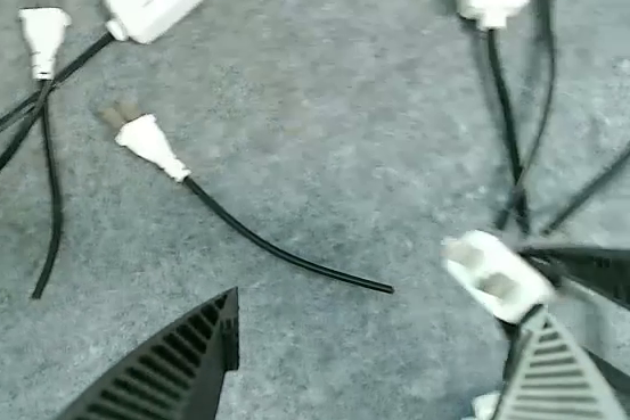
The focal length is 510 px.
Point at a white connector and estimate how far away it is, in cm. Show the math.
Location: (43, 23)
Endpoints: (45, 7), (45, 79)
Size in pixels = 79 - 7 = 72 px
Real size ≈ 3.8 cm
Distance from the camera = focal length · real size / size in pixels = 510 · 3.8 / 72 = 26.9 cm
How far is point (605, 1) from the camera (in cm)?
25.2
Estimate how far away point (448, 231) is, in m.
0.26
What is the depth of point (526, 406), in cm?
8.8
